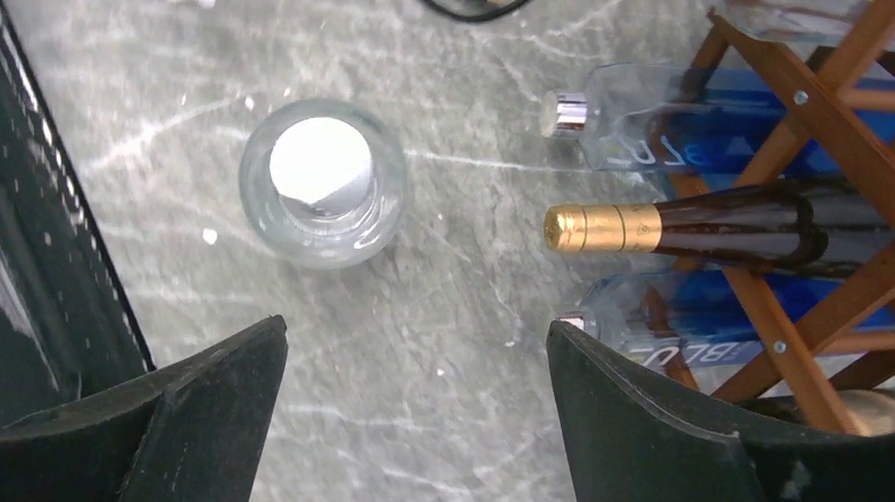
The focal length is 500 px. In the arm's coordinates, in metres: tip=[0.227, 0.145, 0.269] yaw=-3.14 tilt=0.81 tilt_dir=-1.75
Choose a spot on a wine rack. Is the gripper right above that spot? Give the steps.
Wine rack: pixel (797, 97)
Spot straight below the gripper: (367, 267)
Offset right in the picture ≈ 0.249 m
Offset up in the picture ≈ 0.111 m
Picture right, in the arm's axes = (cos(yaw), sin(yaw)) = (cos(-3.14), sin(-3.14)) = (-1.000, -0.002)
Picture up, in the arm's axes = (-sin(yaw), cos(yaw)) = (0.002, -1.000)
Move = offset right × picture right + offset up × picture up = 0.249 × (-1.000, -0.002) + 0.111 × (0.002, -1.000) = (-0.249, -0.111) m
Target = tip + move = (0.227, 0.145) + (-0.249, -0.111) = (-0.022, 0.034) m
Distance to move = √((-0.249)² + (-0.111)²) = 0.273 m
Lined up (within 0.02 m)? 0.273 ≥ 0.02, so no
